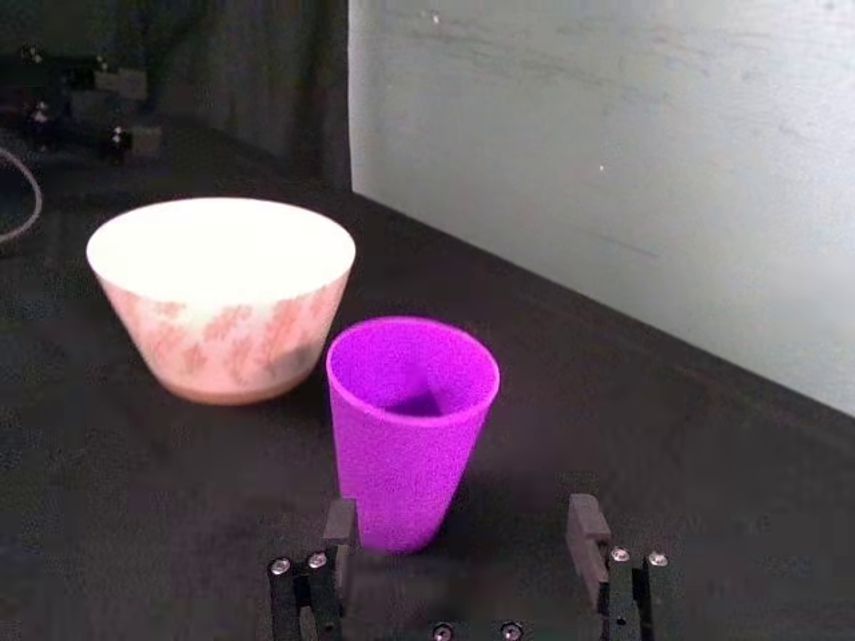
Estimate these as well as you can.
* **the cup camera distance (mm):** 173
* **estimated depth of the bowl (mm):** 229
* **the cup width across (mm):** 56
